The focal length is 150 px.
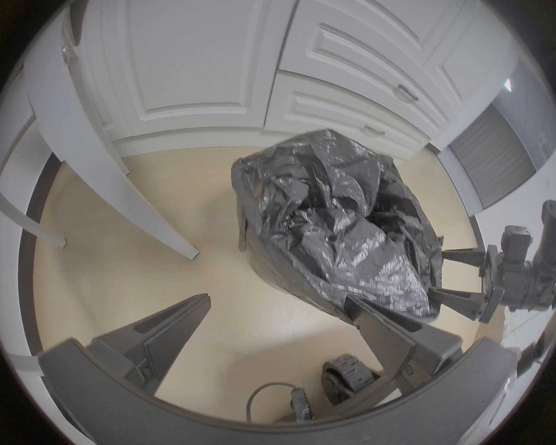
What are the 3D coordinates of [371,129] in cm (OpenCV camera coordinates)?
(34.0, -33.3, 42.9)

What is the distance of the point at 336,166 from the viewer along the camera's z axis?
148 millimetres

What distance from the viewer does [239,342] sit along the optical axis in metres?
0.263

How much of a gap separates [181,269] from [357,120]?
0.667 m

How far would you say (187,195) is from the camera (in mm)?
363

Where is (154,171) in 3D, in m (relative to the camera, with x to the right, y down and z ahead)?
(-0.371, -0.154, 0.364)

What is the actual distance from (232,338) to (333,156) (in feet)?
1.222

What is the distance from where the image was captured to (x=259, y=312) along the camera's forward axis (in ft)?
0.982

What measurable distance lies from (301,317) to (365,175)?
32.1 cm

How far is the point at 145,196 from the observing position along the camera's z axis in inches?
13.02

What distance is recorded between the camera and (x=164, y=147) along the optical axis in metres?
0.381

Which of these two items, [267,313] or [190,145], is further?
[190,145]

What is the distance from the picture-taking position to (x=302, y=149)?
0.433 feet

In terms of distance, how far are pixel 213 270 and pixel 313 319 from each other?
259 millimetres

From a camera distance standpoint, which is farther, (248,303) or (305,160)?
(248,303)

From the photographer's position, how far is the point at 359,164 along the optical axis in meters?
0.161

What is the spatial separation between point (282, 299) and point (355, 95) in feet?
1.893

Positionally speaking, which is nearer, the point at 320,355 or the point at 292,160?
the point at 292,160

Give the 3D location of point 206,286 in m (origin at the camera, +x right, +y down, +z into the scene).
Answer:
(-0.155, 0.140, 0.295)

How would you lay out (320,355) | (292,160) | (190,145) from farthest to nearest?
(190,145) → (320,355) → (292,160)

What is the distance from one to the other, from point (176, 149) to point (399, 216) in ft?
1.952

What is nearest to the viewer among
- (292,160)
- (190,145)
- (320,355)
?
(292,160)

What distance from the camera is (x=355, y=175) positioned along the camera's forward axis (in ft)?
0.524
